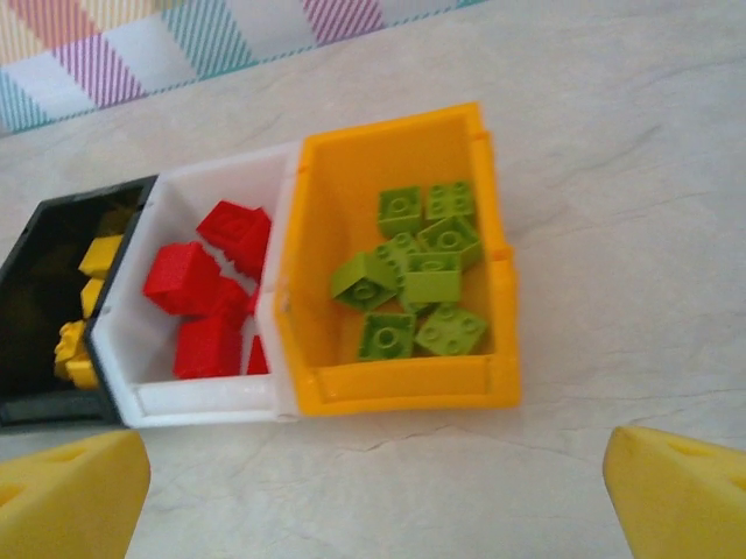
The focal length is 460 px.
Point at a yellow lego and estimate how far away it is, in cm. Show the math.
Position in the image: (97, 261)
Endpoints: (90, 276), (108, 237)
Span in the image = sqrt((108 - 90)^2 + (276 - 237)^2) = 43 px
Real span: about 3.7 cm
Distance = focal length * real span / span in the image = 460 * 3.7 / 43 = 39.6 cm
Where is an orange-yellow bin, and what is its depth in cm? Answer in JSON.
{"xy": [441, 146], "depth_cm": 30.3}
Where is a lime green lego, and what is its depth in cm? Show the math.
Position in the image: (364, 282)
Endpoints: (344, 303), (385, 263)
Span in the image = sqrt((385 - 344)^2 + (303 - 263)^2) = 57 px
Real span: about 3.7 cm
Distance = focal length * real span / span in the image = 460 * 3.7 / 57 = 29.9 cm
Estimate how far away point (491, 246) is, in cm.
22.4
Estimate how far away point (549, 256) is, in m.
0.300
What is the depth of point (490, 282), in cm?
21.8
